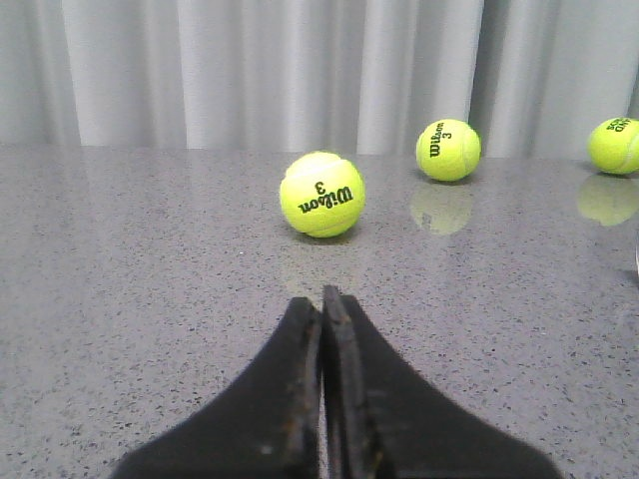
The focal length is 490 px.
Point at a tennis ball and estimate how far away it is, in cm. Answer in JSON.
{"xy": [322, 192], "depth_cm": 36.3}
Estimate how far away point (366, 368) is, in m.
0.08
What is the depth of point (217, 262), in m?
0.35
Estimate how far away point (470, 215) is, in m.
0.45
